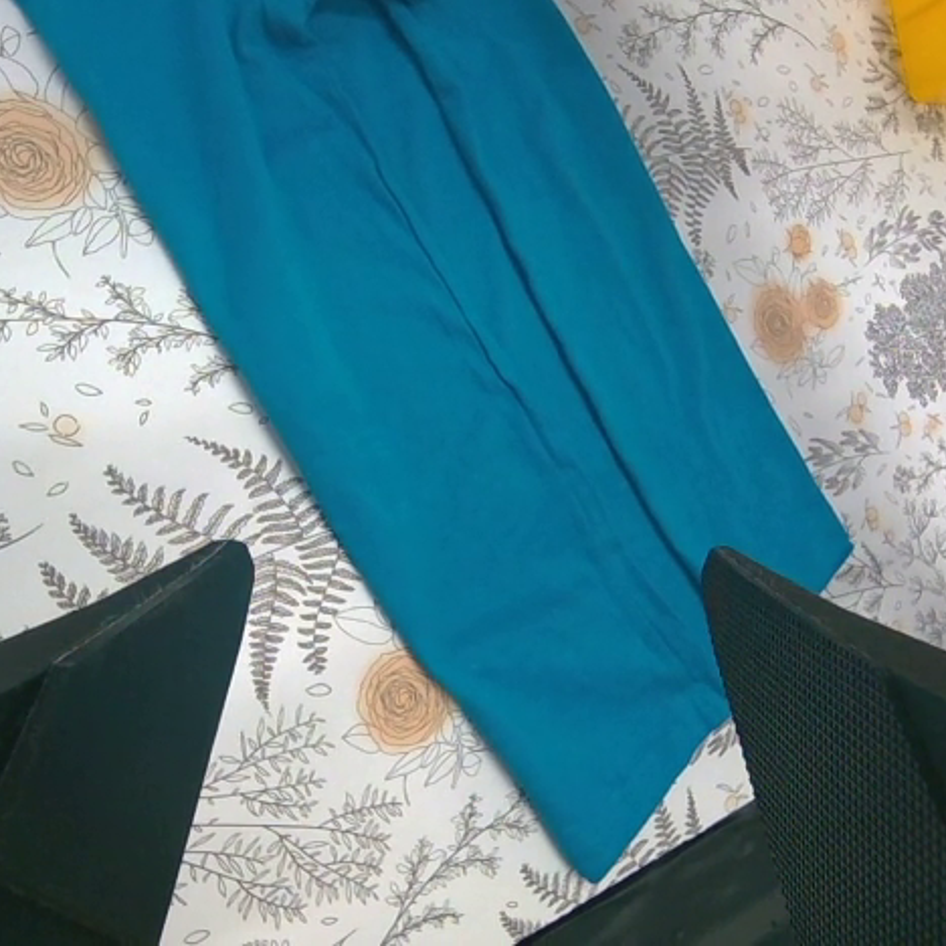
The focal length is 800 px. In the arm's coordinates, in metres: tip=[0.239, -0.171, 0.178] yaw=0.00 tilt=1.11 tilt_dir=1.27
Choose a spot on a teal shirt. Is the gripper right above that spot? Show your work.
Teal shirt: pixel (387, 176)
Spot straight below the gripper: (248, 574)
Error right in the image ~ 0.046 m
Error up in the image ~ 0.163 m
Image right, in the arm's axes = (cos(yaw), sin(yaw)) = (cos(0.00), sin(0.00)) = (1.000, 0.000)
Image up, in the arm's axes = (-sin(yaw), cos(yaw)) = (0.000, 1.000)
Move = error right * image right + error up * image up = 0.046 * (1.000, 0.000) + 0.163 * (0.000, 1.000) = (0.046, 0.163) m
Target = tip + move = (0.239, -0.171) + (0.046, 0.163) = (0.285, -0.008) m
Distance to move = sqrt(0.046**2 + 0.163**2) = 0.169 m
Lined up (within 0.02 m)? 0.169 >= 0.02, so no
